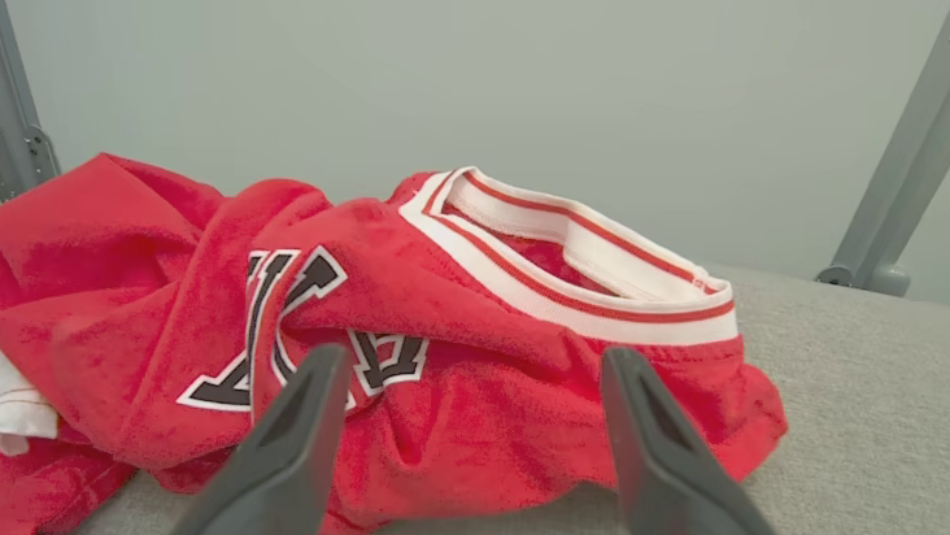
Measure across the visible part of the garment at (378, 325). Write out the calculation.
Actual span ≈ 11.3 cm
Edge pixels: (371, 530), (383, 202)
Apparent span = √((383 − 371)² + (530 − 202)²) = 328 px
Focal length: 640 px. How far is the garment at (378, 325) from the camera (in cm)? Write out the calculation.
Depth = focal length × actual span ÷ apparent span = 640 × 11.3 ÷ 328 = 22.0 cm
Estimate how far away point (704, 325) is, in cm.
21.8
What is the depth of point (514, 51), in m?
0.621
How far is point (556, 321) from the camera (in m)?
0.219
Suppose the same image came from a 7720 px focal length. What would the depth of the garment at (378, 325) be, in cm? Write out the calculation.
Depth = focal length × actual span ÷ apparent span = 7720 × 11.3 ÷ 328 = 266.0 cm
